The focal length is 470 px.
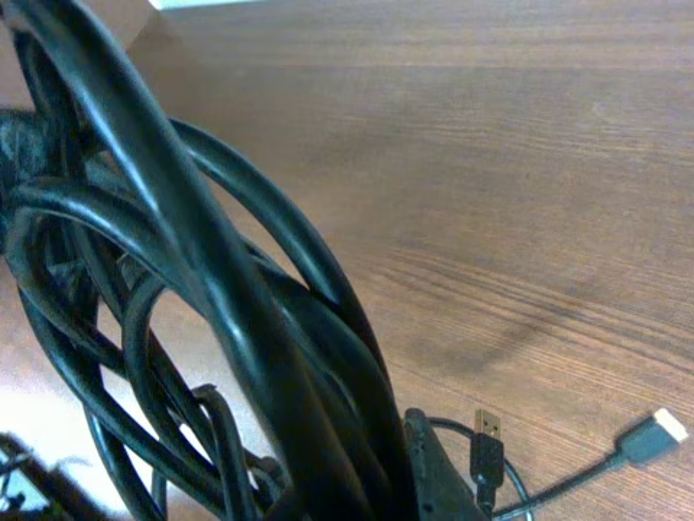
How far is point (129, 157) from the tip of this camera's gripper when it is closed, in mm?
68

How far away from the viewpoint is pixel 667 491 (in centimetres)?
28.1

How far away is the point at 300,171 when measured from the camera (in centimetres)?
57.8

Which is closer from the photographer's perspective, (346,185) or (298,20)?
(346,185)

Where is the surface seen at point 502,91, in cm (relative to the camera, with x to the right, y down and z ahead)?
(16.7, -18.1, 48.9)

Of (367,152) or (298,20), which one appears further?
(298,20)

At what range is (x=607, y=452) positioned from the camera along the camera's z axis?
1.002 ft

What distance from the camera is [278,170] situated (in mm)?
598

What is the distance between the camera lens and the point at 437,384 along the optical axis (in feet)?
1.255

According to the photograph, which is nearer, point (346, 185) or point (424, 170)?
point (424, 170)

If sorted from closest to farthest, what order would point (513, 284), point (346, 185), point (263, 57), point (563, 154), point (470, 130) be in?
1. point (513, 284)
2. point (563, 154)
3. point (470, 130)
4. point (346, 185)
5. point (263, 57)

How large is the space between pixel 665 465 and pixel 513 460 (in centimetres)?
9.8

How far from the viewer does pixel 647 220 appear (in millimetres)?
360

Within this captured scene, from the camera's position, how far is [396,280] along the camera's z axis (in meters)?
0.445

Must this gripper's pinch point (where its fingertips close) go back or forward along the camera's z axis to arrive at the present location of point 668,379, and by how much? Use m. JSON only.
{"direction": "forward", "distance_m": 0.212}

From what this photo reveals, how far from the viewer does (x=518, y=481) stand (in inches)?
12.71

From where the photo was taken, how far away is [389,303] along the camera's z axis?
1.437 ft

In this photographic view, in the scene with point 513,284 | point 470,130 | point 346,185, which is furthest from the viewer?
point 346,185

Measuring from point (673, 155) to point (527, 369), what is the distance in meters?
0.222

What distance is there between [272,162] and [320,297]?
0.544 m

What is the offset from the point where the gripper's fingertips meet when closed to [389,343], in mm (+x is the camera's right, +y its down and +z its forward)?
(31, 40, 325)

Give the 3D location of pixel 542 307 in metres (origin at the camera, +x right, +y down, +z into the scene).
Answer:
(0.159, 0.038, 0.369)

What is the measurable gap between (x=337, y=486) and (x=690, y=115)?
0.465 meters

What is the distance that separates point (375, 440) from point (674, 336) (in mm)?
327

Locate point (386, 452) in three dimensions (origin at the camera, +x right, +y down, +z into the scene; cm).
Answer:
(0.7, 3.5, 8.4)

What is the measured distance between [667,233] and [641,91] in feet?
0.498

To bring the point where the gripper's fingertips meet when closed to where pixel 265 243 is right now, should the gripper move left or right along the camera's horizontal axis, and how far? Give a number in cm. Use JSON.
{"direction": "left", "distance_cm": 10.1}
